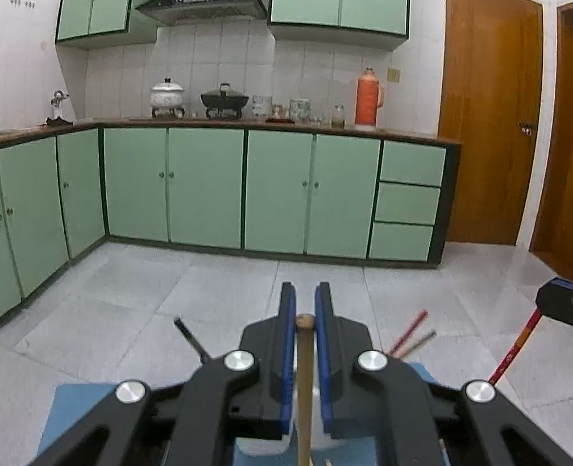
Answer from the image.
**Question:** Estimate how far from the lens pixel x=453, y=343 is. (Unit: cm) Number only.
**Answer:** 134

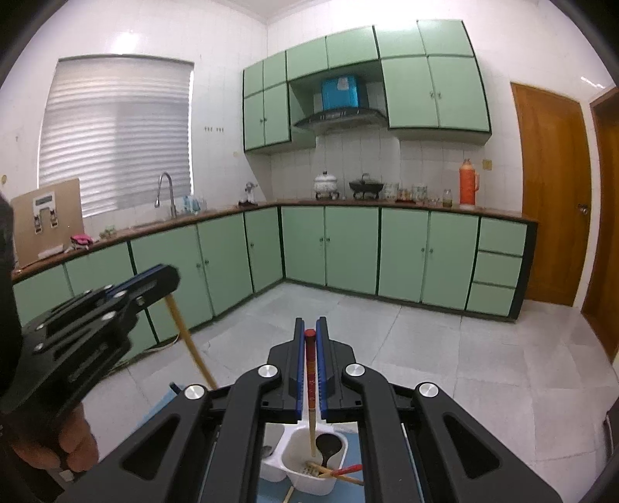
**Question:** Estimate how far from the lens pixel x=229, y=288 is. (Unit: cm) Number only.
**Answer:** 174

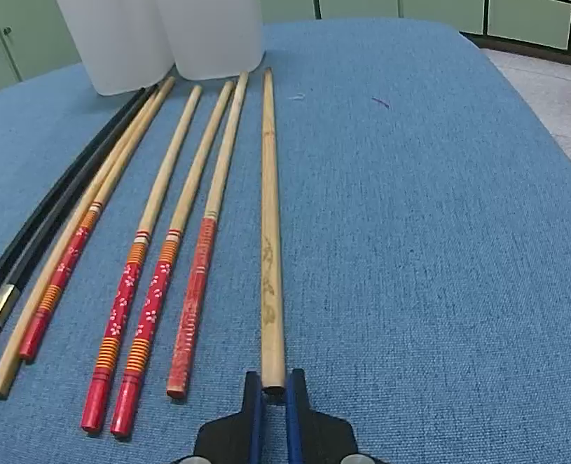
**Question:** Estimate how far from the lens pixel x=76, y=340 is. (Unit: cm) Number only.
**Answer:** 15

